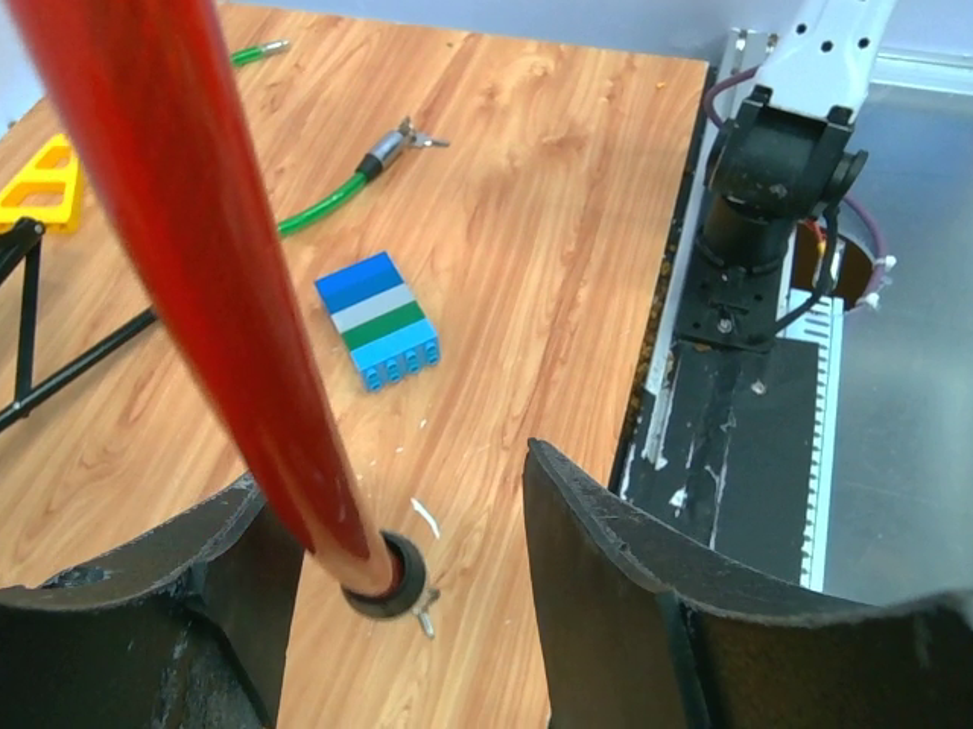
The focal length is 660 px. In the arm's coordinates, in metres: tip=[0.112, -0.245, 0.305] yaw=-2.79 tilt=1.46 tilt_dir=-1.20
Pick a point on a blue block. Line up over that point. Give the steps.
Blue block: at (370, 277)
Spot straight below the gripper: (476, 661)
Offset right in the image ~ -0.073 m
Offset up in the image ~ 0.278 m
Image right, in the arm's axes = (cos(yaw), sin(yaw)) = (cos(-2.79), sin(-2.79)) = (-0.939, -0.344)
Image up, in the arm's axes = (-sin(yaw), cos(yaw)) = (0.344, -0.939)
Move = offset right * image right + offset up * image up = -0.073 * (-0.939, -0.344) + 0.278 * (0.344, -0.939) = (0.164, -0.236) m
New position = tip + move = (0.112, -0.245) + (0.164, -0.236) = (0.276, -0.481) m
Length of the move = sqrt(0.164**2 + (-0.236)**2) = 0.287 m
Lined up before moving (within 0.02 m)? 0.287 >= 0.02, so no
